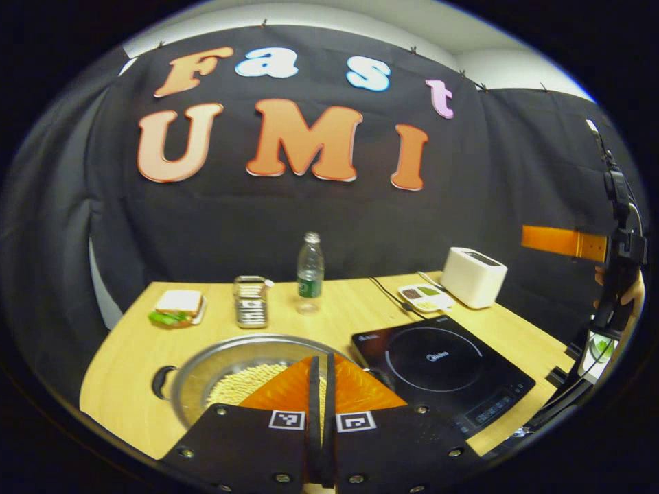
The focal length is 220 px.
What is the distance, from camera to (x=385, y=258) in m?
0.890

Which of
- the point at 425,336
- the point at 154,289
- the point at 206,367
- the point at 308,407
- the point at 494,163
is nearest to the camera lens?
the point at 308,407

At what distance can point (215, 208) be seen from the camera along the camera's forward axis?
66.6 centimetres

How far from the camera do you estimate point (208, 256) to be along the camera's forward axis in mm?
721

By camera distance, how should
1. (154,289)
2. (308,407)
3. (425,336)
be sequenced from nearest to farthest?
(308,407) → (425,336) → (154,289)

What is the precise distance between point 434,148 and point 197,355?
1.019m

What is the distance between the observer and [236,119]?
560mm

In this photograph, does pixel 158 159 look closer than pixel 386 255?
Yes

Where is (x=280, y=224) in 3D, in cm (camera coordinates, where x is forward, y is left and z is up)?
(74.9, 17.1, 9.2)

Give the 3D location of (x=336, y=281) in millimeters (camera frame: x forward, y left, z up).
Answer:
(734, -23, -133)

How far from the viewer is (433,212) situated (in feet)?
2.705

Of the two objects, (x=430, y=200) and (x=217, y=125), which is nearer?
(x=217, y=125)

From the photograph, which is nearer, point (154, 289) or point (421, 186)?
point (154, 289)

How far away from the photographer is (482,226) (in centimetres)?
79.2

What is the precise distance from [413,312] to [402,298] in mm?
112

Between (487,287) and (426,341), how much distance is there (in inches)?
13.16

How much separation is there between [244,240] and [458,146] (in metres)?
0.981

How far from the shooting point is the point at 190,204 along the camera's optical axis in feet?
2.077

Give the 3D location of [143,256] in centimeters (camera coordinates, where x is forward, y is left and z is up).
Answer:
(64.5, 74.0, -4.1)

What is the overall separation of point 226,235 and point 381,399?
0.751 metres

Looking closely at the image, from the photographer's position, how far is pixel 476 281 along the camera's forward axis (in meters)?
0.553

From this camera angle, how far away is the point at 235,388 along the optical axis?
252 mm

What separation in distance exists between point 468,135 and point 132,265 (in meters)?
1.502
